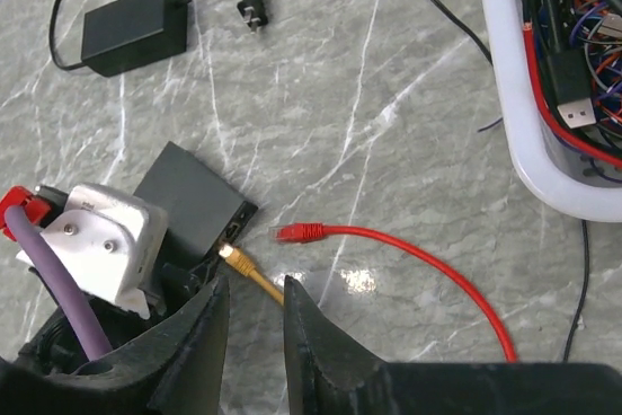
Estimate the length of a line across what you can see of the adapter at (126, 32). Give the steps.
True size ≈ 11.5 cm
Opposite edges: (81, 48), (187, 11)
Size in pixels = sqrt((187 - 81)^2 + (48 - 11)^2) = 112 px
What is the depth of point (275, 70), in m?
0.39
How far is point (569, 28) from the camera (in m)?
0.23
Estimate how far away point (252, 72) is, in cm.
39.7
